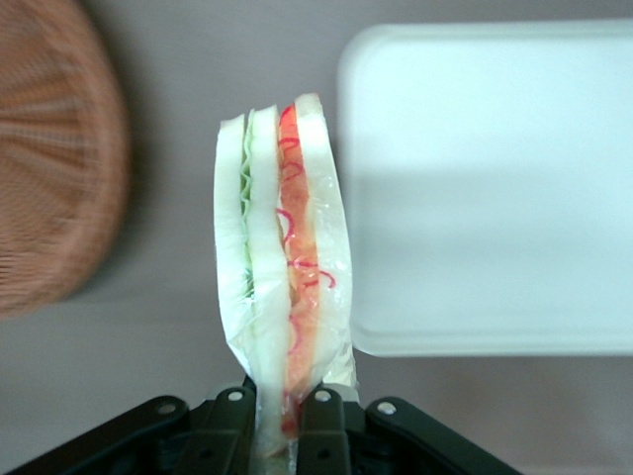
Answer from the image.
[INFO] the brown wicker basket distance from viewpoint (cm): 28.7
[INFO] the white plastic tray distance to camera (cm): 29.7
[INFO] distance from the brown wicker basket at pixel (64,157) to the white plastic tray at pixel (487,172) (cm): 32.3
